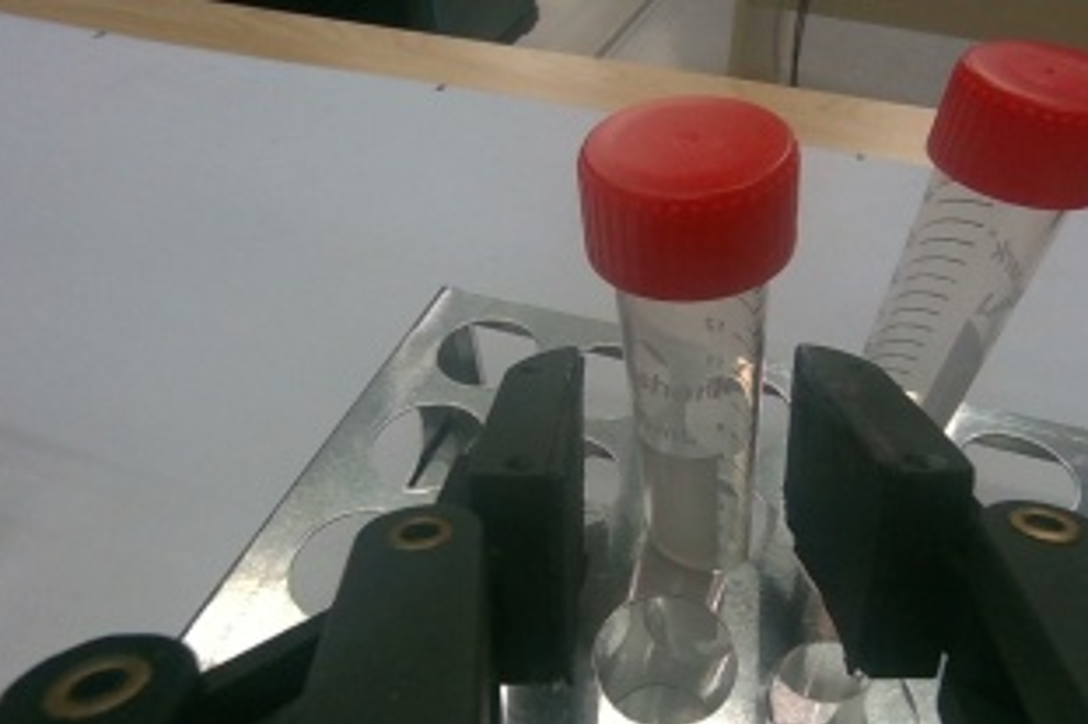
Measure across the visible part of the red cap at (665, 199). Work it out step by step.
True size ≈ 2.0 cm
Opposite edges: (582, 199), (795, 199)
Size in pixels = 795 − 582 = 213 px
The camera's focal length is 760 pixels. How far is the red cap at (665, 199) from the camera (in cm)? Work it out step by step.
Depth = focal length × true size ÷ size in pixels = 760 × 2.0 ÷ 213 = 7.1 cm
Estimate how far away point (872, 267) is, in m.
0.280
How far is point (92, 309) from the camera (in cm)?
25.7
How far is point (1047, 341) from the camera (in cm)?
25.5
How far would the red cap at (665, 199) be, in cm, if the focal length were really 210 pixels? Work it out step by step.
Depth = focal length × true size ÷ size in pixels = 210 × 2.0 ÷ 213 = 2.0 cm
